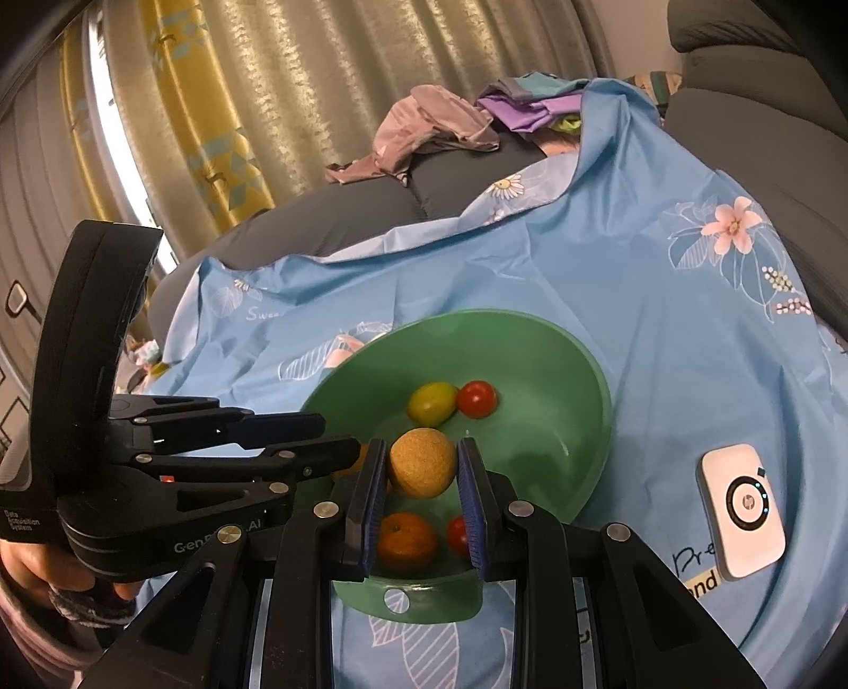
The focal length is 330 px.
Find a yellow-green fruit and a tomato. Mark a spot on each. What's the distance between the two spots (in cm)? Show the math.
Yellow-green fruit: pixel (431, 405), depth ≈ 26.2 cm
Tomato: pixel (478, 398), depth ≈ 25.6 cm
Difference across the image ≈ 3.8 cm
Depth difference = 26.2 − 25.6 = 0.6 cm
Distance = √(difference across the image² + depth difference²) = √(3.8² + 0.6²) = 3.8 cm
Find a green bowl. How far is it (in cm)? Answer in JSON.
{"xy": [546, 436], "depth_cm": 22.2}
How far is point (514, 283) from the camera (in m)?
0.416
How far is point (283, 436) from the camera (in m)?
0.165
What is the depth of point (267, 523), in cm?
9.2
